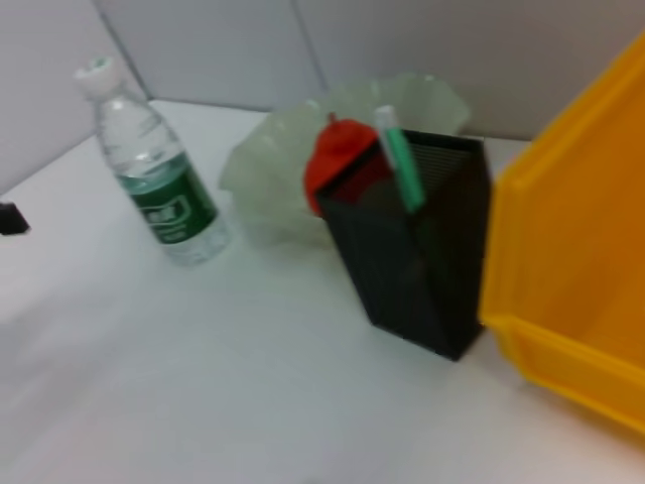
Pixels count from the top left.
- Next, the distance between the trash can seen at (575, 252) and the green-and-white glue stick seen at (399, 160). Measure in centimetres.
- 11.1 centimetres or so.
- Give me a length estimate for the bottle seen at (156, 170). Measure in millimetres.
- Roughly 183 millimetres at its longest.
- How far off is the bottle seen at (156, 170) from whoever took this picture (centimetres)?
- It's roughly 48.8 centimetres from the lens.
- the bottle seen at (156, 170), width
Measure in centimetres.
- Probably around 5.8 centimetres.
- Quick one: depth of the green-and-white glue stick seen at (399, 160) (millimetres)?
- It's roughly 365 millimetres from the lens.
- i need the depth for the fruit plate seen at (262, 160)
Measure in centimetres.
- Around 57.1 centimetres.
